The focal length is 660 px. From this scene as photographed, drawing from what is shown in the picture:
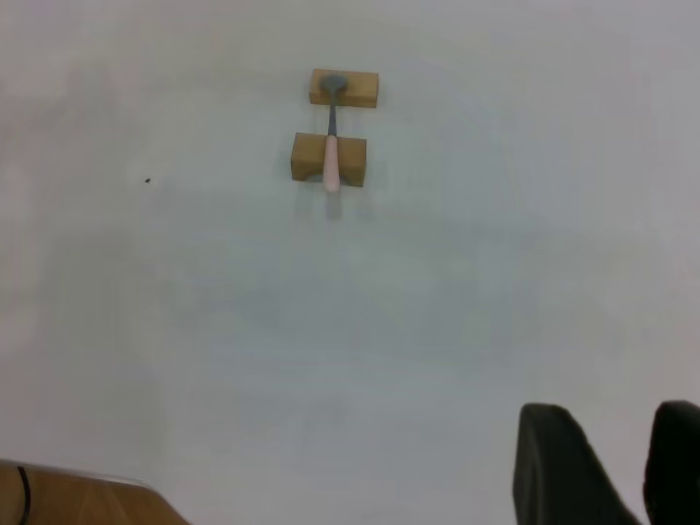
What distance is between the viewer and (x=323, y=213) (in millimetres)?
468

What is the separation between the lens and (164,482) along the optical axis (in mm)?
380

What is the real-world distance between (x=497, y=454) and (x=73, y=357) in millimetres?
264

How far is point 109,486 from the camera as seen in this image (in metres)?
0.378

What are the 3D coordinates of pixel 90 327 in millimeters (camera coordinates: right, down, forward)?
(-161, 37, 425)

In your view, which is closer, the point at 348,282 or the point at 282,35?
the point at 348,282

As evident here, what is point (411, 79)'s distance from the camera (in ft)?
1.727

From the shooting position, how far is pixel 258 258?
0.450 metres

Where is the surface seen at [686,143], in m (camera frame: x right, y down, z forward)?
(0.257, -0.094, 0.504)

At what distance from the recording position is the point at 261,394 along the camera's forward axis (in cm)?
40.5

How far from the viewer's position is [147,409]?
400 mm

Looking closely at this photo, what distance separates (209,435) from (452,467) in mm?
143

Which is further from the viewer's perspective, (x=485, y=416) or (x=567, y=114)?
(x=567, y=114)

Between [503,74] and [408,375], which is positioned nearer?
[408,375]

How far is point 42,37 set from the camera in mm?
536

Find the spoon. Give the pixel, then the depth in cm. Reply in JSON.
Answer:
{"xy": [330, 148], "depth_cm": 46.3}

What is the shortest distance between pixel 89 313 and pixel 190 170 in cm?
12.5

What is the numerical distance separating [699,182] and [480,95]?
0.562ft
